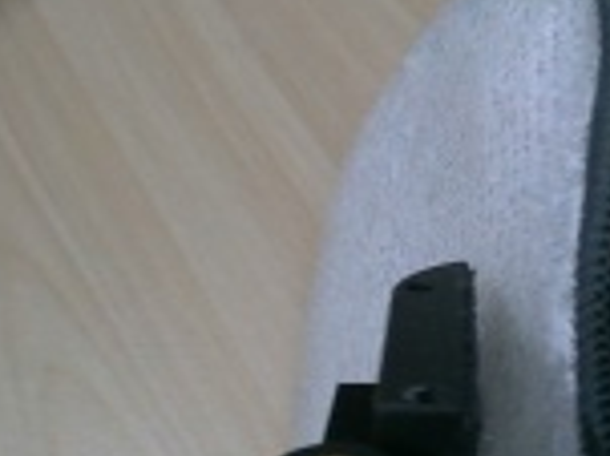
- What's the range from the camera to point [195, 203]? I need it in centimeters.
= 21.8
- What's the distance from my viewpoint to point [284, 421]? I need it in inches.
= 7.0
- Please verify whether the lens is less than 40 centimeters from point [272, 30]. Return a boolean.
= True
